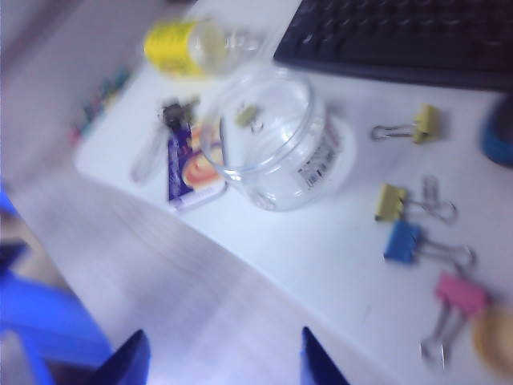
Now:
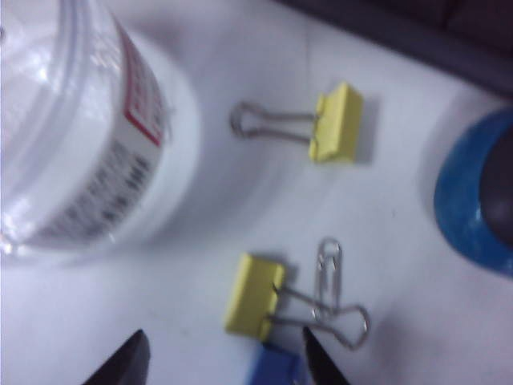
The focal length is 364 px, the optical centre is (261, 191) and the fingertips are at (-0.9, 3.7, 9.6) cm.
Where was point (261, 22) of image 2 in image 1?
[384, 93]
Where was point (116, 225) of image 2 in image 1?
[321, 179]
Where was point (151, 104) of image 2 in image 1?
[334, 129]
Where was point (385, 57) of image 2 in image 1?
[450, 92]
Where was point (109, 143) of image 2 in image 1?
[321, 137]
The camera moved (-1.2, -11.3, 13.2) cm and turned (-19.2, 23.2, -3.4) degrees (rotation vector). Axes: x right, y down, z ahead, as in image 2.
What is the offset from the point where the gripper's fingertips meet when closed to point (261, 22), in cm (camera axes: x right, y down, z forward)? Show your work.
Match in image 1: (384, 93)
Lens distortion: small
Corrected for the turn = (384, 93) rotated by (19.2, -23.2, 3.4) degrees = (248, -43)
Shift in y = -43 − 22 = -65 px
Pixels from centre = -43 − 191 = -234 px
Depth = (focal length × move down − pixels from centre × move ahead) / shift = (364 × (-11.3) − (-234) × 13.2) / (-65) = (-4113.2 − (-3088.8)) / (-65) = -1024.4 / (-65) = 15.8 cm
Right of the camera = (x − centre x) × depth / focal length = (261 − 261) × 15.8 / 364 = 0.0 cm
Down from the camera = (y − centre y) × depth / focal length = (22 − 191) × 15.8 / 364 = -7.3 cm
Offset = (right, down, depth) − fingertips = (0.0, -7.3, 15.8) − (-0.9, 3.7, 9.6) = (0.9, -11.0, 6.2) cm
Between the fingers? no
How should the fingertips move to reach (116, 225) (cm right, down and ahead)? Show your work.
Match in image 1: (321, 179)
Lens distortion: small
Corrected for the turn = (321, 179) rotated by (19.2, -23.2, 3.4) degrees = (174, 47)
Shift in y = 47 − 225 = -178 px
Pixels from centre = 47 − 191 = -144 px
Depth = (focal length × move down − pixels from centre × move ahead) / shift = (364 × (-11.3) − (-144) × 13.2) / (-178) = (-4113.2 − (-1900.8)) / (-178) = -2212.4 / (-178) = 12.4 cm
Right of the camera = (x − centre x) × depth / focal length = (116 − 261) × 12.4 / 364 = -4.9 cm
Down from the camera = (y − centre y) × depth / focal length = (225 − 191) × 12.4 / 364 = 1.2 cm
Offset = (right, down, depth) − fingertips = (-4.9, 1.2, 12.4) − (-0.9, 3.7, 9.6) = (-4.0, -2.5, 2.8) cm
Between the fingers? no
